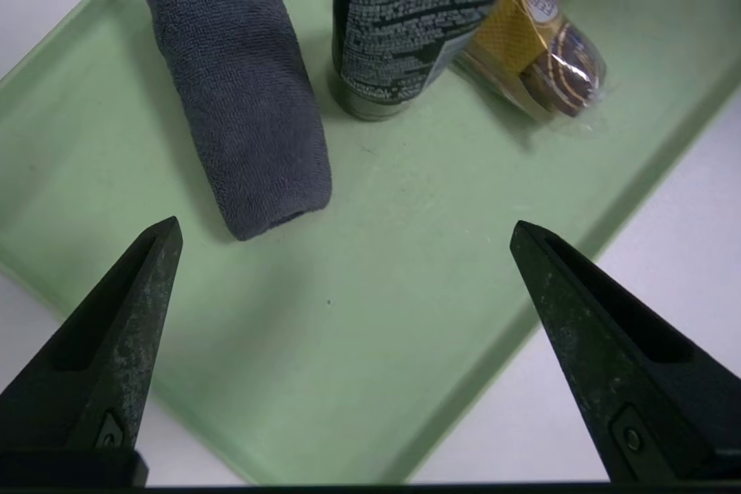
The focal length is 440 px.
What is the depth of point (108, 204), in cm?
21.4
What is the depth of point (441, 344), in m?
0.23
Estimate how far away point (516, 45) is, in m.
0.20
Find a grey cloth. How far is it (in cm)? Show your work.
Pixel: (227, 42)
Edge pixels: (188, 123), (308, 78)
Size in pixels = sqrt((308 - 188)**2 + (123 - 78)**2) = 128 px
True size ~ 5.4 cm
Distance = focal length * true size / size in pixels = 440 * 5.4 / 128 = 18.6 cm
